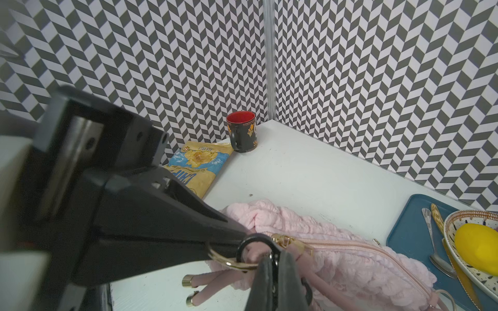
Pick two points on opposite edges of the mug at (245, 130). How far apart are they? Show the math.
Real span ≈ 8.9 cm
Edges: (229, 132), (255, 130)
Span in the image = √((255 - 229)² + (132 - 130)²) = 26 px
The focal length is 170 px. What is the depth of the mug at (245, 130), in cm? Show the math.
Depth = focal length × real span / span in the image = 170 × 8.9 / 26 = 58.2 cm
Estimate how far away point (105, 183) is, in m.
0.07
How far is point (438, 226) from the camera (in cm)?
36.9
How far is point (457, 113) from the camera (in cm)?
37.2
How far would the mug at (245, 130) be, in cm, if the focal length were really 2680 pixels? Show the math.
Depth = focal length × real span / span in the image = 2680 × 8.9 / 26 = 917.4 cm
